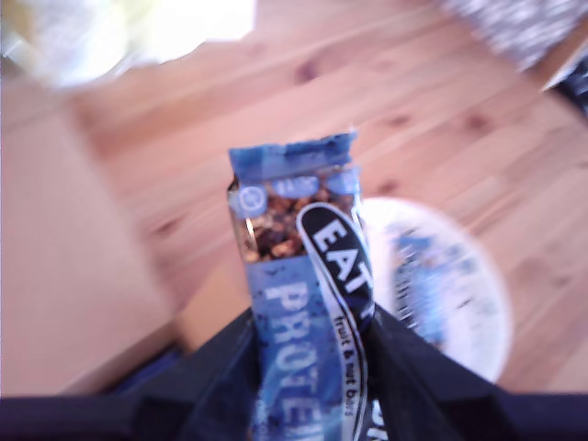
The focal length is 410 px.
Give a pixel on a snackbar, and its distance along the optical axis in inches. (298, 311), 4 inches
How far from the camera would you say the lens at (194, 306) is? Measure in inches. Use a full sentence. I can't tell, because I don't see any lens.
